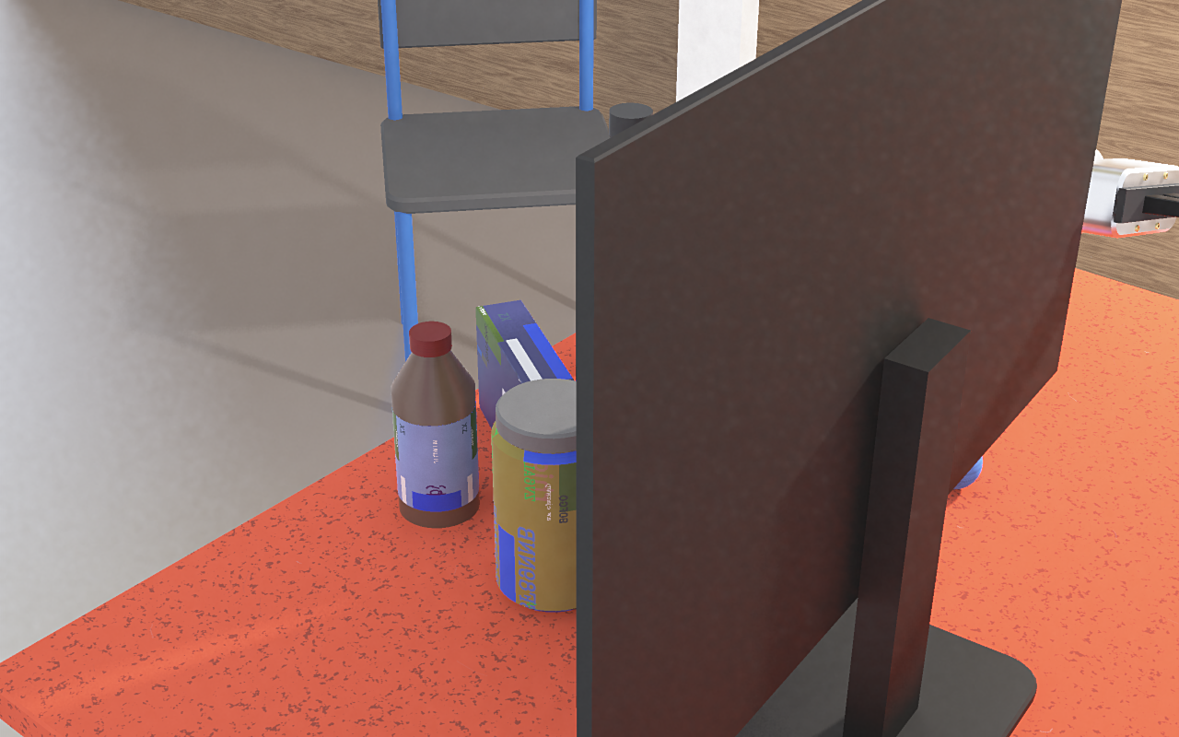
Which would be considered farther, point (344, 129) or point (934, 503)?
point (344, 129)

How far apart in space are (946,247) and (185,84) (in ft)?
13.320

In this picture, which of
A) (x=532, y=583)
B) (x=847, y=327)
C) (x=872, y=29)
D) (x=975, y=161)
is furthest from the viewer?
(x=532, y=583)

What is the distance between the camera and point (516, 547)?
3.503 feet

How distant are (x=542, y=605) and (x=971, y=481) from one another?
1.158 feet

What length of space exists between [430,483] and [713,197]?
577mm

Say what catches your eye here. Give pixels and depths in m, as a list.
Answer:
- bottle [435, 432]: 1.135 m

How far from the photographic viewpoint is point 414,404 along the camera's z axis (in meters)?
1.127

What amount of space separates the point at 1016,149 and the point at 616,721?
43.0 centimetres

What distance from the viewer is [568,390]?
1067mm

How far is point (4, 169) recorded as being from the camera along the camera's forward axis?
4.072m

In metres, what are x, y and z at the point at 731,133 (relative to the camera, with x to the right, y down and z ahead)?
(0.056, -0.092, 0.622)

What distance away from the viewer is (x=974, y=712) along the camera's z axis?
99.3cm

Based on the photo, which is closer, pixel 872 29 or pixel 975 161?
pixel 872 29

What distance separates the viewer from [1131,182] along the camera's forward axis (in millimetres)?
1106

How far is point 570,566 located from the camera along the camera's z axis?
1.068 m

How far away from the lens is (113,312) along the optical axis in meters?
3.400

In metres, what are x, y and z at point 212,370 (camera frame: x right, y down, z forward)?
(-0.757, 0.005, 3.189)
